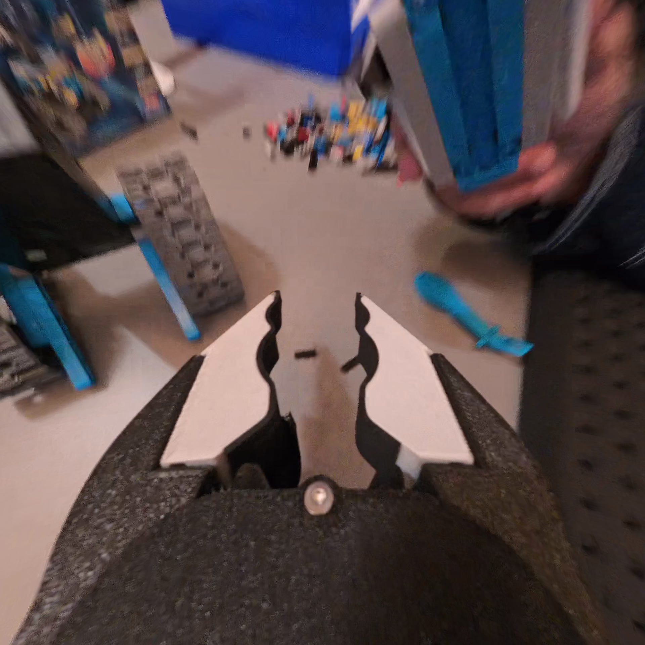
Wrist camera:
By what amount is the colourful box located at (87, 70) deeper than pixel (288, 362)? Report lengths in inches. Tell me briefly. Just about 2.2 inches.
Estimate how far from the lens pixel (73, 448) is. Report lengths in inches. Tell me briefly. That's 6.2 inches.
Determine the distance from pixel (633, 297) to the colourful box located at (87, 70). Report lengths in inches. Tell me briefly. 20.7 inches
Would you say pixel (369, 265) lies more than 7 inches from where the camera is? yes
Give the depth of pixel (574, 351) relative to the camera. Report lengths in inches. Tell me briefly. 7.8 inches.
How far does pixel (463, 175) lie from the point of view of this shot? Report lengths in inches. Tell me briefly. Estimated at 4.4 inches.
